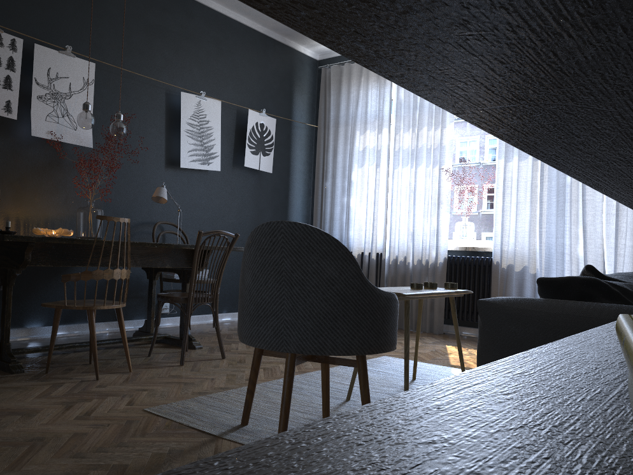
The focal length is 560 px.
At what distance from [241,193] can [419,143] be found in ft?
5.99

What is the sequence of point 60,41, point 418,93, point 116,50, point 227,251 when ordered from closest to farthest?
point 418,93 → point 227,251 → point 60,41 → point 116,50

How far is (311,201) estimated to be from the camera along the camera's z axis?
21.5 ft

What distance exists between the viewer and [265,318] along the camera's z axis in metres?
1.99

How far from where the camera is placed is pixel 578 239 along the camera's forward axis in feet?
15.0

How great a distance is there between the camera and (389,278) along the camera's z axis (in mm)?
5599

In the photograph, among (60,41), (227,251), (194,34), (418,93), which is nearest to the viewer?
(418,93)

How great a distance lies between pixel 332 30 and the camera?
28cm

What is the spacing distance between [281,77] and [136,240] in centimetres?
249

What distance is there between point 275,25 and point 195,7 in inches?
36.0

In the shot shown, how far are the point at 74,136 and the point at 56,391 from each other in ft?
7.19

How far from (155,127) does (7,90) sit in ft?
4.10

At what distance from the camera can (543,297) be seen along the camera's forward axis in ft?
5.88

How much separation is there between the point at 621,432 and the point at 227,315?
17.5 ft

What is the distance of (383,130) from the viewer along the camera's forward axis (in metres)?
5.83

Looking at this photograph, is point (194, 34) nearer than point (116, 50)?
No

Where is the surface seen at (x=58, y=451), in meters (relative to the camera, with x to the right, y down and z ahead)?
(-0.86, 0.72, 1.88)

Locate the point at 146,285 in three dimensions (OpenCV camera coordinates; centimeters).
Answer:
(-145, 41, 480)

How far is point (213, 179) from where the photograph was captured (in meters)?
5.37

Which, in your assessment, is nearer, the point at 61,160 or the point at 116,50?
the point at 61,160

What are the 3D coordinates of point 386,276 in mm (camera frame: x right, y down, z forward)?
(709, 388, 5673)

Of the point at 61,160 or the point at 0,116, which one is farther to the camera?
the point at 61,160

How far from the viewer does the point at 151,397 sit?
261 cm
